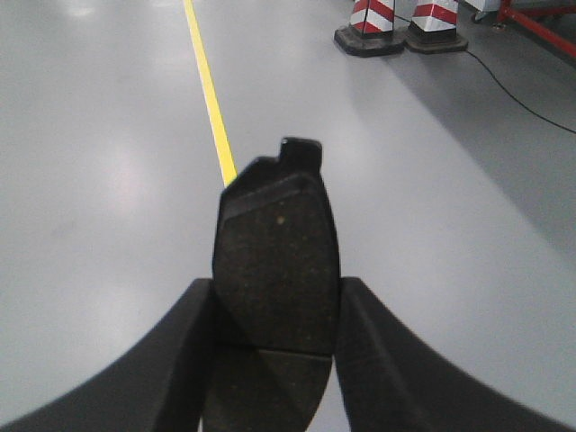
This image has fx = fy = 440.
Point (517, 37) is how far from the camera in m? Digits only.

2.82

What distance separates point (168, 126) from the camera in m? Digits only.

2.01

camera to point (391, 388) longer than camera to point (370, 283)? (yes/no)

no

